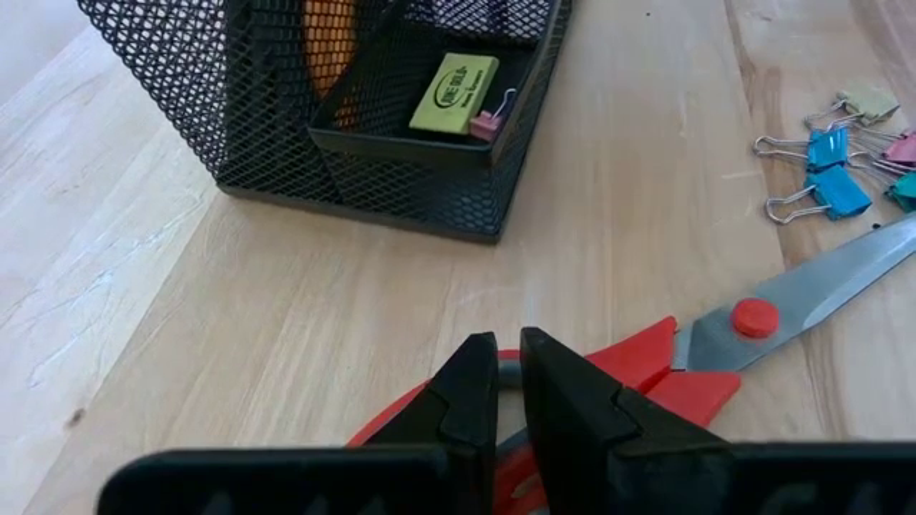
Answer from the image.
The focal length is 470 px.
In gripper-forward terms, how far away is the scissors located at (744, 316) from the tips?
approx. 1.1 cm
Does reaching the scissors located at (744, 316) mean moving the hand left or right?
right
